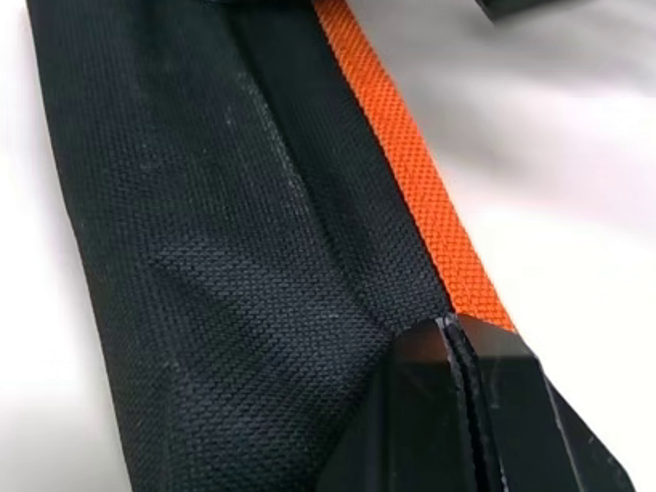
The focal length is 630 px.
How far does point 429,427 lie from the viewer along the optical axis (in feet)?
0.206

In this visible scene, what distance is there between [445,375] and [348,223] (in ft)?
0.156

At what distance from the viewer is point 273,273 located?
0.327ft

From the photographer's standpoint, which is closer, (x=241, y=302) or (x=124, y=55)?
(x=241, y=302)

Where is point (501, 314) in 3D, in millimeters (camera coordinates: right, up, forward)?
(29, -12, 104)

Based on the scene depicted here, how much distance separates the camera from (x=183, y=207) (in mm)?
106

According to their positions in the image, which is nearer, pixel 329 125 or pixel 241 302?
pixel 241 302

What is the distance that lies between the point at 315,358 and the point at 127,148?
0.053 metres

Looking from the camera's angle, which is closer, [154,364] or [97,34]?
[154,364]

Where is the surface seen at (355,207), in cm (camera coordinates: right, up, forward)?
(0.5, 0.7, 11.6)

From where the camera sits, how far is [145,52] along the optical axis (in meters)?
0.133

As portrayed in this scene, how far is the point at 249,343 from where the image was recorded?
0.090m

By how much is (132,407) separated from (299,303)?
0.090 ft

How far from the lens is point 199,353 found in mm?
89

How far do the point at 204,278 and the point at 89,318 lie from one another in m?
0.030

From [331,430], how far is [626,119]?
11.5cm

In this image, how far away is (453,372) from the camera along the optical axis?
71 mm

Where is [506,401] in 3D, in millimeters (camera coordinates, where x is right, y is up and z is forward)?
(19, -17, 65)

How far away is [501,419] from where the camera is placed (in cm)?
6.3

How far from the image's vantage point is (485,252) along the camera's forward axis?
125 mm
